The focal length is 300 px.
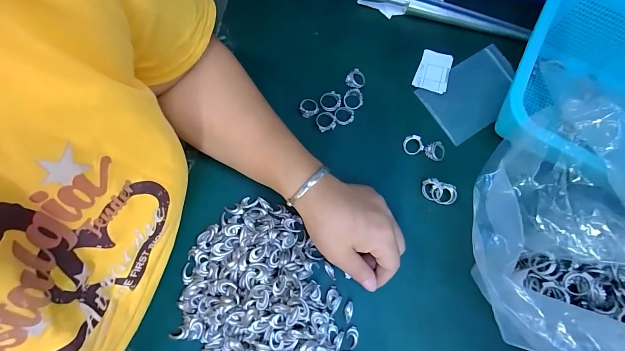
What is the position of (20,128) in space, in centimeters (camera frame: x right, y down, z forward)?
(-12.9, -2.1, 13.3)

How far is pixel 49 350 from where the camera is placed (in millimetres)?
172

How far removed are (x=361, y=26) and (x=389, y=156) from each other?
17.7 centimetres

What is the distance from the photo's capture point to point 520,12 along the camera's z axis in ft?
1.26

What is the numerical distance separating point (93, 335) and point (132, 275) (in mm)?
41

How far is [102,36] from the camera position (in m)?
0.15

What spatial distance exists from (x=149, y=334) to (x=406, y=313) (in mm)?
251

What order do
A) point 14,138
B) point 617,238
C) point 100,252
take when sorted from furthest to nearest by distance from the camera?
1. point 617,238
2. point 100,252
3. point 14,138

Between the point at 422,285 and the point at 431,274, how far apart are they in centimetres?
1.4

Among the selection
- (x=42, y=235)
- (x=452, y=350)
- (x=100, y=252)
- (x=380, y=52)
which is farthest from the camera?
(x=380, y=52)

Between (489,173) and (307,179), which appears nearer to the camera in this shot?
(489,173)

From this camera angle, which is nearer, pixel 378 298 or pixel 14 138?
pixel 14 138

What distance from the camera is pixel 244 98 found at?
0.911 ft

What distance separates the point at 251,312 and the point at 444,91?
0.32m

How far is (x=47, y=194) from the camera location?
155mm

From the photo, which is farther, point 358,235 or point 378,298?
point 378,298

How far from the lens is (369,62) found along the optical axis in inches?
14.17

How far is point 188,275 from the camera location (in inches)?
11.71

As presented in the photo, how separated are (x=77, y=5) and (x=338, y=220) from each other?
0.21 m

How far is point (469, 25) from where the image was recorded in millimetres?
365

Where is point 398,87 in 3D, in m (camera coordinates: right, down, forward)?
(0.102, -0.104, 0.357)

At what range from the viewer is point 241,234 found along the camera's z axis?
0.994 ft

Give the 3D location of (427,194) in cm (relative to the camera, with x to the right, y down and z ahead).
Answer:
(12.5, 2.0, 32.8)
